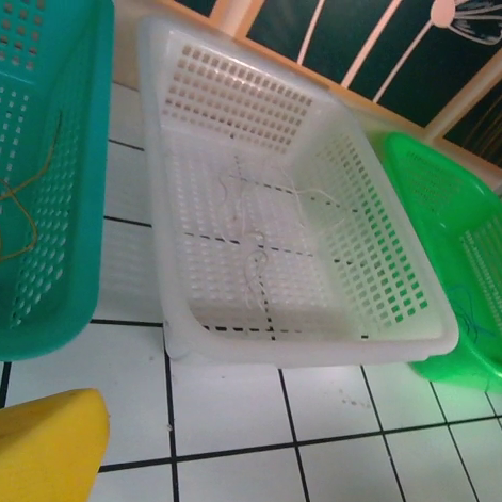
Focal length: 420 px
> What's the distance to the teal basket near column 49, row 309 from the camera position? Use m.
Approximately 0.205 meters
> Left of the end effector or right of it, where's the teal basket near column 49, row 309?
Left
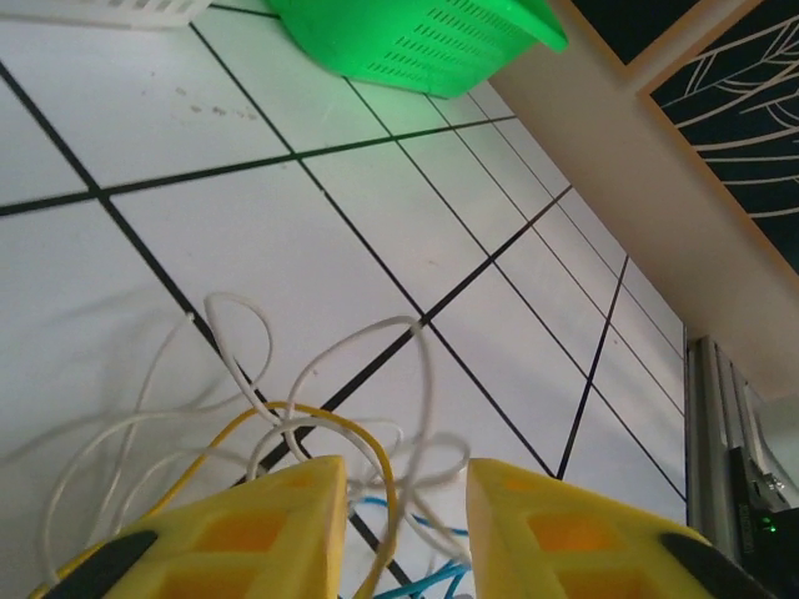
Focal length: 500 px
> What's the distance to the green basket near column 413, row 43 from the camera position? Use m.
Approximately 0.296 meters
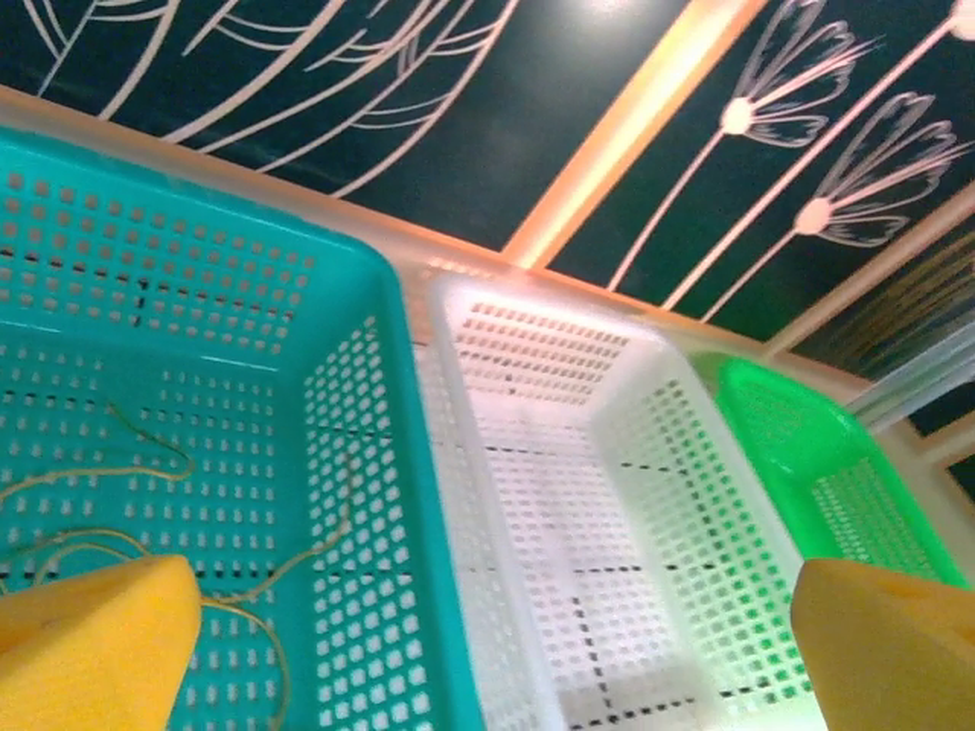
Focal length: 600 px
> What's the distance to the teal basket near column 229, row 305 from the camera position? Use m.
Approximately 0.371 meters
